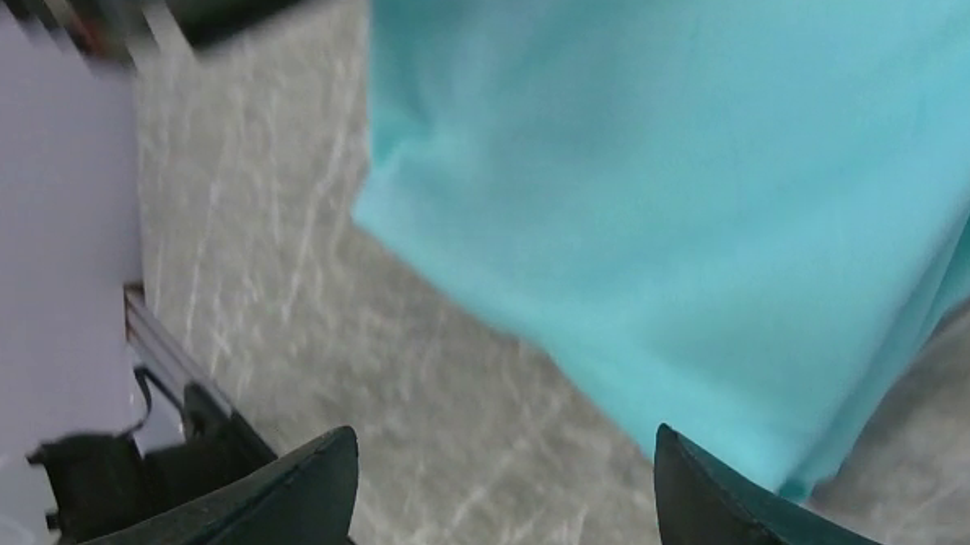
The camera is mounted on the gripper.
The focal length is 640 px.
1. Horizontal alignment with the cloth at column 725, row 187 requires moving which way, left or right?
That's right.
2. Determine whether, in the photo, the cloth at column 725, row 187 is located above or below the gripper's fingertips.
In the photo, the cloth at column 725, row 187 is above the gripper's fingertips.
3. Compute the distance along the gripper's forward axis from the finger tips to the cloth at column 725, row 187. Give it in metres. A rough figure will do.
About 0.07 metres along the axis.
